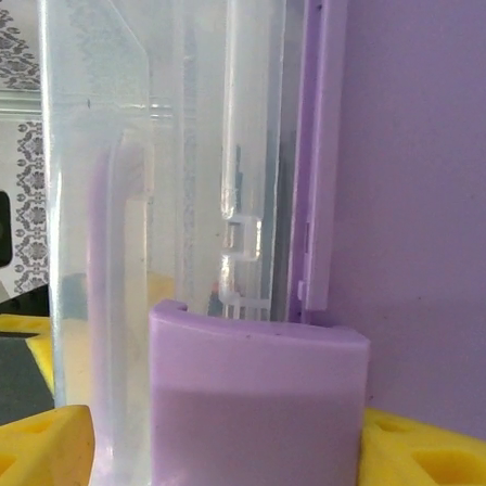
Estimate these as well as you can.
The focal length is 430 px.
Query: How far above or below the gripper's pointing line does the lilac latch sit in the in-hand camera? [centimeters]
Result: 1.1 centimeters up.
